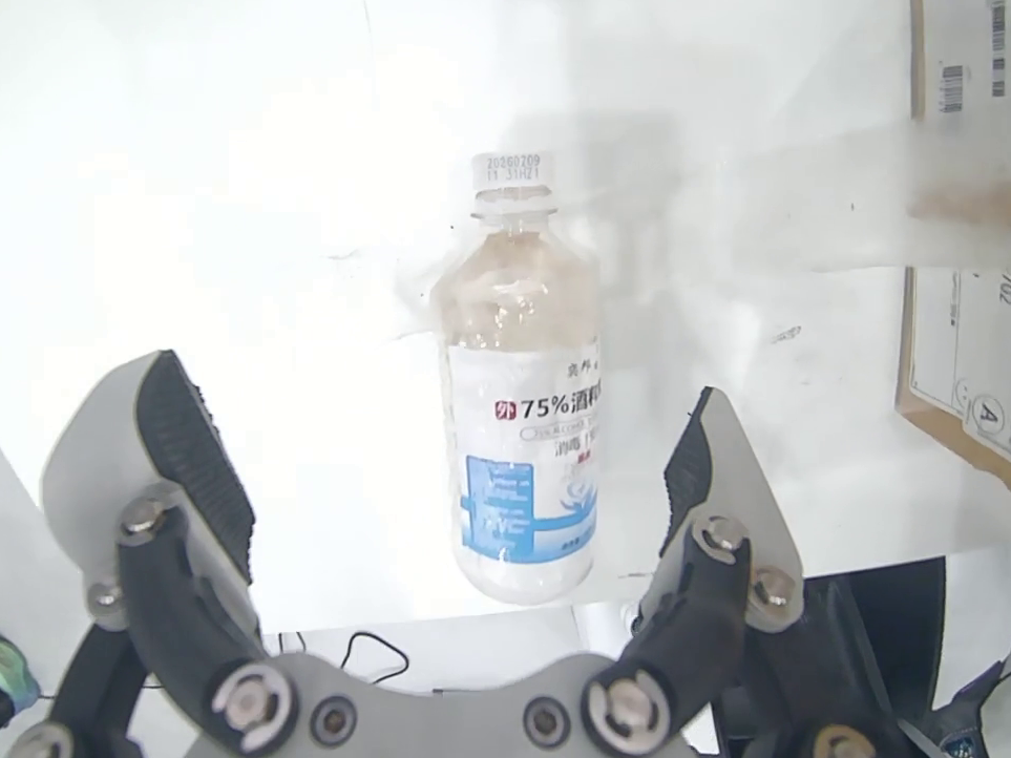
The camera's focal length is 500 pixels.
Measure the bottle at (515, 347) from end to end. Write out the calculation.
Physical size: about 17.7 cm
Edge pixels: (510, 155), (523, 604)
Apparent size = sqrt((523 - 510)^2 + (604 - 155)^2) = 449 px
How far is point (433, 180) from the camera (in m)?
0.213
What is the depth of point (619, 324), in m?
0.229
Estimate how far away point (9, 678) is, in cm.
127.3
